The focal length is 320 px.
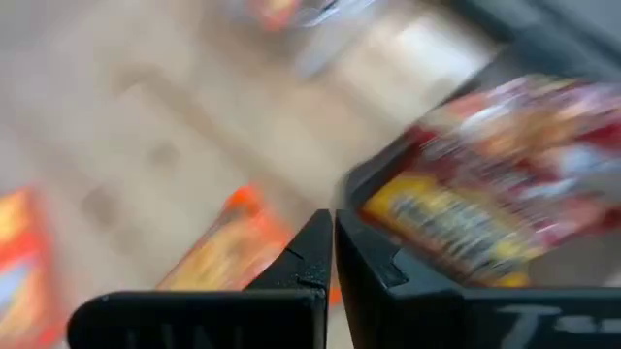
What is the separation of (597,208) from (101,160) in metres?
0.364

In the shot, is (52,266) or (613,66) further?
(613,66)

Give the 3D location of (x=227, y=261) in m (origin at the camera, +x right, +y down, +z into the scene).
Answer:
(-0.055, 0.060, 0.219)

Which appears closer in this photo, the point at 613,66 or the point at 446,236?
the point at 446,236

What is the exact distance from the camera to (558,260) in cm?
24.0

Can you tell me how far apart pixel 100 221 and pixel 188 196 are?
0.246 feet

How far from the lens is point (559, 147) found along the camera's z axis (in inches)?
7.22

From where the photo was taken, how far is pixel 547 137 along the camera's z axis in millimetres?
185

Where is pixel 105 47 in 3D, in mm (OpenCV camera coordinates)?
(-192, -120, 298)

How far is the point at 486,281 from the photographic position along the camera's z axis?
19.4 centimetres

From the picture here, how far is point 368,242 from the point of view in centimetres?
7.9

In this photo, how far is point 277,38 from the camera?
298 millimetres

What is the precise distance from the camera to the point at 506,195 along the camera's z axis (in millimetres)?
191

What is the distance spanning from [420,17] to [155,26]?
255 millimetres

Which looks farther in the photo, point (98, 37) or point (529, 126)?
point (98, 37)

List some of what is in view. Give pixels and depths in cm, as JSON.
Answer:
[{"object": "orange packet", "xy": [228, 246], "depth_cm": 22.5}, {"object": "red packet", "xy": [532, 134], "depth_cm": 18.9}]

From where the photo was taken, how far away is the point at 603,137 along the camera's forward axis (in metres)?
0.179

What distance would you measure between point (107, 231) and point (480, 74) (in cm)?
35.3
